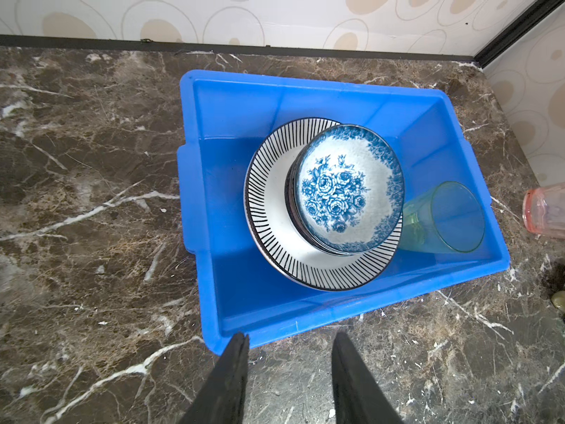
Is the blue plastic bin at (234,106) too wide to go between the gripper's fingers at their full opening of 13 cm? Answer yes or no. Yes.
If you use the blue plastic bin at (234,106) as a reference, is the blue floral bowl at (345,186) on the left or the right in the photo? right
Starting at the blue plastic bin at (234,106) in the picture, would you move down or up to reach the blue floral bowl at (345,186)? down
